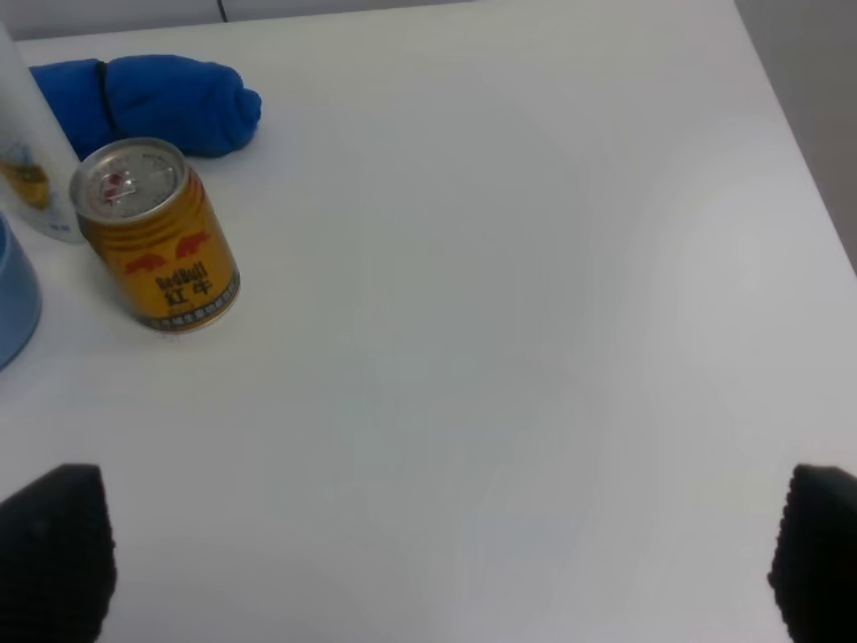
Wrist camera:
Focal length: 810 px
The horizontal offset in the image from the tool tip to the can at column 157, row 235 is 0.131 m left.
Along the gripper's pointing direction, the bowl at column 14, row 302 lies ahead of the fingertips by 0.328 m.
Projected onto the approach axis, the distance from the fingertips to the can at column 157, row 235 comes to 0.303 m.
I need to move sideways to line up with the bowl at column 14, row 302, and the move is 0.221 m left.
